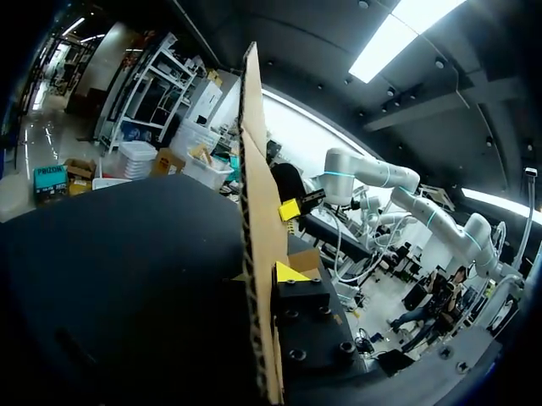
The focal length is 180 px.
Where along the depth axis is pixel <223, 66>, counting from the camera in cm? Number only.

390

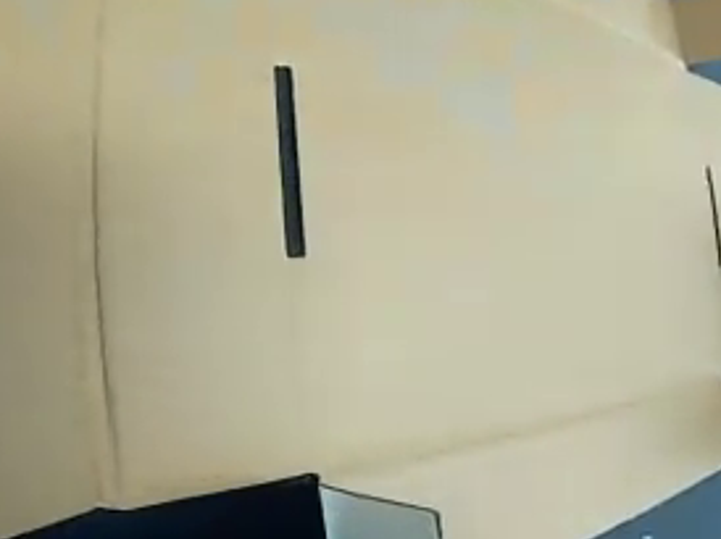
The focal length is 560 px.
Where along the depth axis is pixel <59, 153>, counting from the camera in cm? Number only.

10

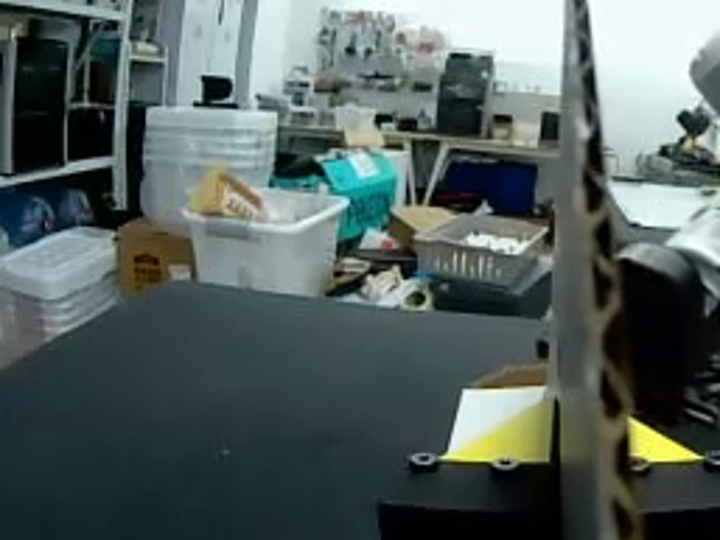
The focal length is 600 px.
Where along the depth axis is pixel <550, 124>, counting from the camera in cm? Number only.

426

